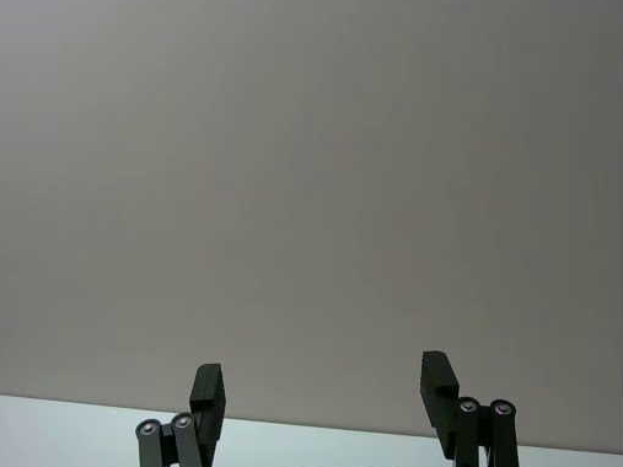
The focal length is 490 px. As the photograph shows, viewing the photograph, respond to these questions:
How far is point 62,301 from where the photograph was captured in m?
0.63

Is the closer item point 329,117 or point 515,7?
point 515,7

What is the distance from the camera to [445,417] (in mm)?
143

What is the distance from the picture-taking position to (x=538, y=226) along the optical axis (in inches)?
14.98

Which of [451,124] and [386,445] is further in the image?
[386,445]

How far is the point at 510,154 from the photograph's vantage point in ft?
1.20

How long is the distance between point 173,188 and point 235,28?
6.77 inches

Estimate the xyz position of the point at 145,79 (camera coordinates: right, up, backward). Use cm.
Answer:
(-15.4, 14.4, -44.7)

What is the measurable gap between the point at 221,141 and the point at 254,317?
19.4cm

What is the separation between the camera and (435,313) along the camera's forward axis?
1.469 ft

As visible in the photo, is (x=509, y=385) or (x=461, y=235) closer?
(x=461, y=235)

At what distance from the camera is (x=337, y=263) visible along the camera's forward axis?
0.46 metres

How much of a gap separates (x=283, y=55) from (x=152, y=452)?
0.33 meters

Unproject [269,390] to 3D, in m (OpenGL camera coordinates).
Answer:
(-0.049, -0.183, -0.566)

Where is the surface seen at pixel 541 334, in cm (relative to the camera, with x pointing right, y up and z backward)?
(20.0, -8.8, -42.0)

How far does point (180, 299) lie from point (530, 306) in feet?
1.20

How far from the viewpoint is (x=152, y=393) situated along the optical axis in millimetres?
645

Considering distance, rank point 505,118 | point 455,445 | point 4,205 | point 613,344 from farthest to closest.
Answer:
point 4,205 → point 613,344 → point 505,118 → point 455,445

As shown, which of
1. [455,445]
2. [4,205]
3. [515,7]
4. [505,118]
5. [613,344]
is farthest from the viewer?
[4,205]

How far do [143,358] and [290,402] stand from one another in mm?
203

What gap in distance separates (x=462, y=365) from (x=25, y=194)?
521 millimetres

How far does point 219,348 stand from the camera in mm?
566

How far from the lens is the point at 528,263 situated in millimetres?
396
